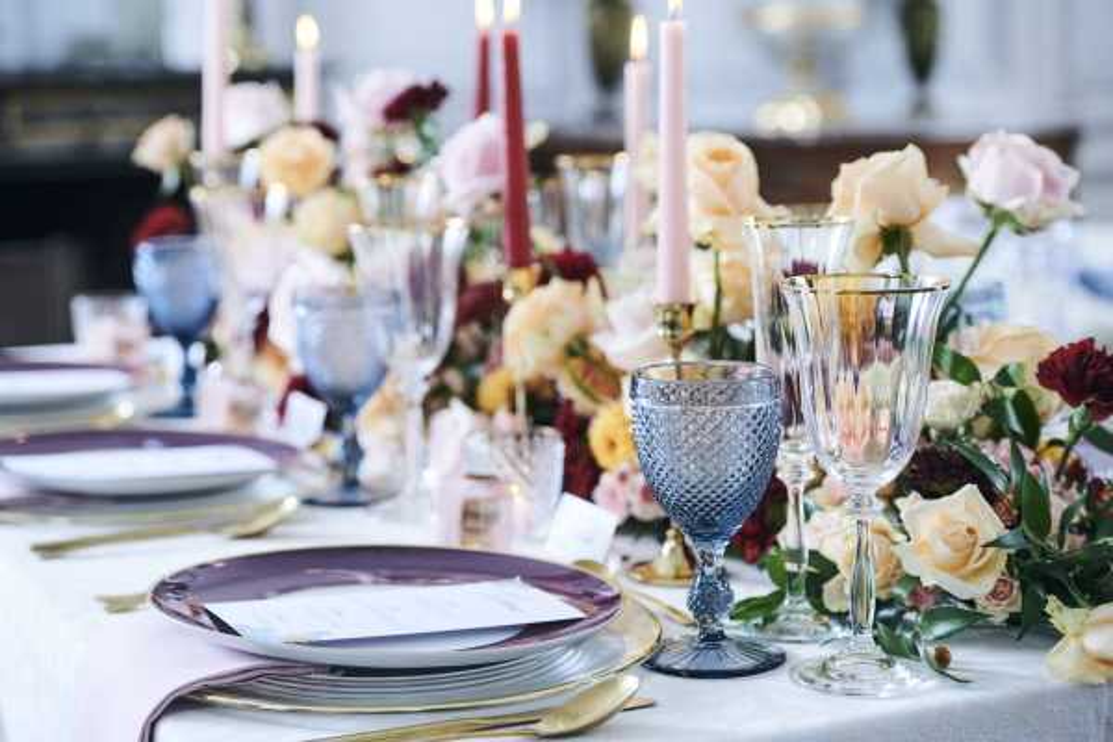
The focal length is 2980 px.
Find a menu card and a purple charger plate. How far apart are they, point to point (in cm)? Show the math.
Menu card: at (392, 613), depth ≈ 163.5 cm
Purple charger plate: at (384, 572), depth ≈ 176.7 cm
Gap across the image ≈ 1.8 cm
Depth gap = 176.7 − 163.5 = 13.2 cm
Total distance = √(gap across the image² + depth gap²) = √(1.8² + 13.2²) = 13.3 cm
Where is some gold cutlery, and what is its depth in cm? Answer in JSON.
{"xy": [234, 529], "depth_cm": 199.8}
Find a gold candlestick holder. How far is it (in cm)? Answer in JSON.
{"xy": [672, 548], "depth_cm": 185.3}
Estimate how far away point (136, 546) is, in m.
1.966
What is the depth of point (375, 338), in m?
2.113
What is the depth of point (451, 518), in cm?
190.8
